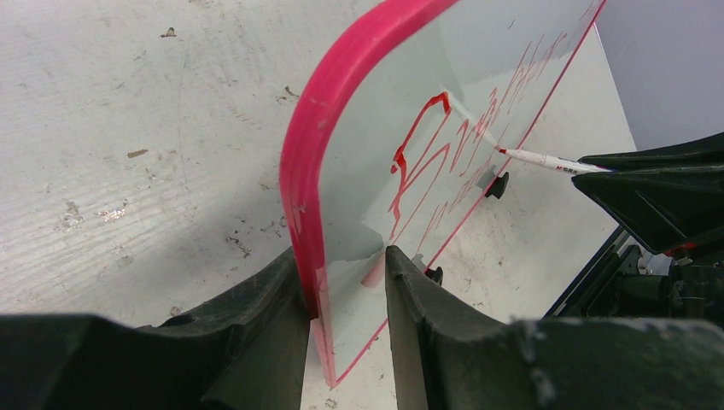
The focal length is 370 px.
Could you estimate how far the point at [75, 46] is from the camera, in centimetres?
approx. 23.3cm
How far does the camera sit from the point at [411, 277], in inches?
approx. 4.1in
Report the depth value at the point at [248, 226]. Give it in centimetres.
approx. 27.8cm
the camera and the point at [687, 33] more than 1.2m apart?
no
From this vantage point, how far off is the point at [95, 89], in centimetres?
approx. 23.6cm
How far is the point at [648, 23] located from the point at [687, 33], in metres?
approx. 0.059m
